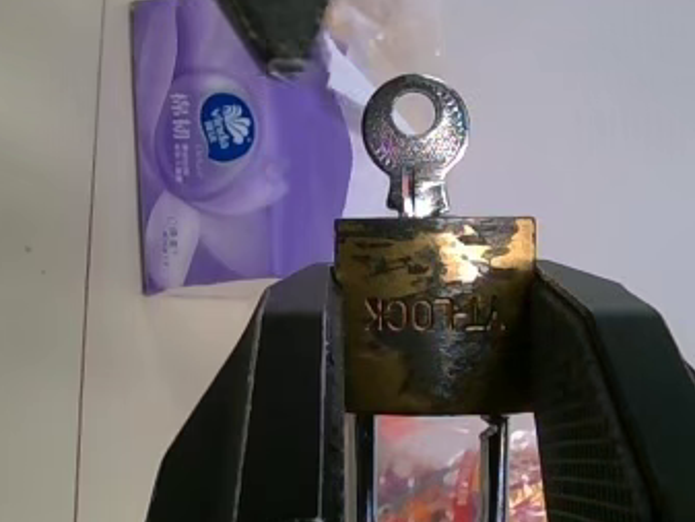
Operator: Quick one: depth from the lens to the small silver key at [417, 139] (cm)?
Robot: 10.1 centimeters
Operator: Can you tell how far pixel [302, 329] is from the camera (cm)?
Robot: 7.9 centimeters
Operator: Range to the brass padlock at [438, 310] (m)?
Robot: 0.097 meters
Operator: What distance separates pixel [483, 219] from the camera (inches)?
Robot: 3.8 inches
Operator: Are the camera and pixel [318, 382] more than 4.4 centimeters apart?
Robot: yes
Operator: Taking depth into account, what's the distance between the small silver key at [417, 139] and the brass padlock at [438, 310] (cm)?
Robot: 2.1 centimeters
